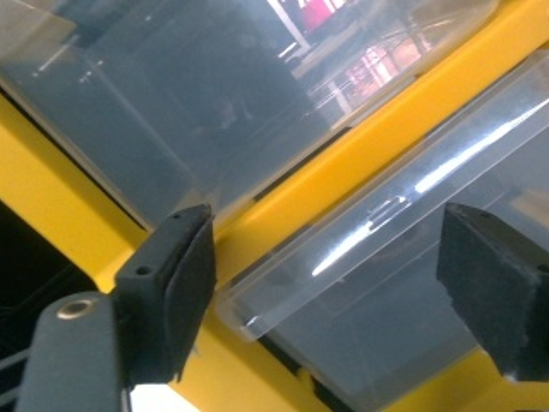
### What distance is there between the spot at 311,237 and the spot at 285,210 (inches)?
0.4 inches

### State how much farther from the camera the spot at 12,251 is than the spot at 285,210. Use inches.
35.4 inches

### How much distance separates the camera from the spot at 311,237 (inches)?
4.1 inches

